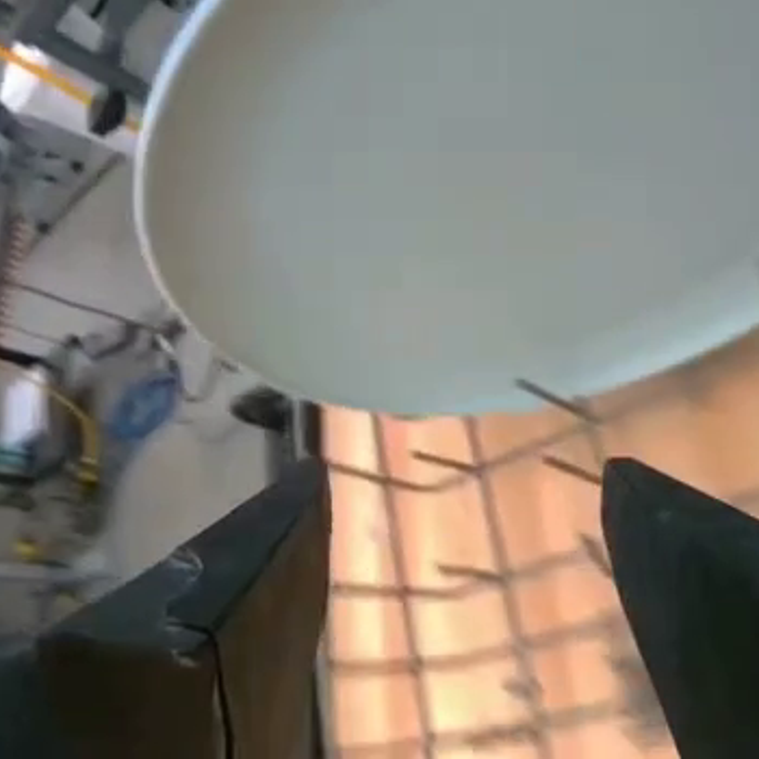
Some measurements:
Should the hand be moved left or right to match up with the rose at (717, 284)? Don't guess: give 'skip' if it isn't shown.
skip
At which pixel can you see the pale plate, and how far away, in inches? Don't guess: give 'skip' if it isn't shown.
(580, 174), 9 inches
